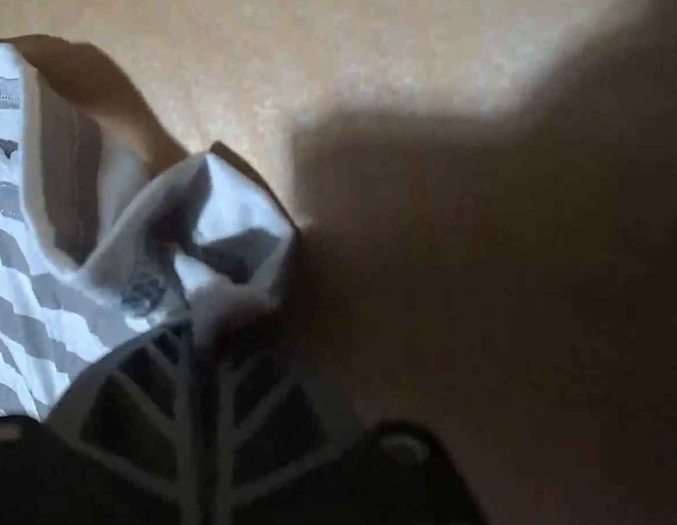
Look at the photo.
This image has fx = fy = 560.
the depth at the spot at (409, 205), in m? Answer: The depth is 0.084m.
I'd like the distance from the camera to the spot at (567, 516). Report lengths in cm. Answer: The camera is 8.5cm from the spot at (567, 516).
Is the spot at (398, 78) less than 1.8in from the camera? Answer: No.
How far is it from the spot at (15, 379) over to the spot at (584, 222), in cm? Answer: Best guess: 23.4cm.
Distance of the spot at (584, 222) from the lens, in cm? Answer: I'd say 7.0cm.
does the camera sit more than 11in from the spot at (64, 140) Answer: No.
